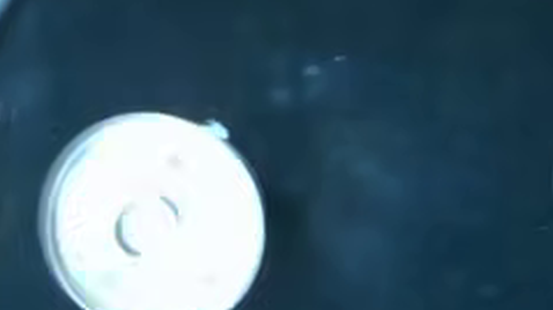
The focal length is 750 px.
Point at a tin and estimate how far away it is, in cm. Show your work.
Pixel: (153, 223)
Endpoints: (40, 225), (264, 225)
Apparent size = 264 - 40 = 224 px
True size ≈ 6.8 cm
Depth = focal length * true size / apparent size = 750 * 6.8 / 224 = 22.8 cm
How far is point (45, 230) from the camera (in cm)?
22.9
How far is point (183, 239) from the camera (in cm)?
22.3
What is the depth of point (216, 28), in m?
0.250
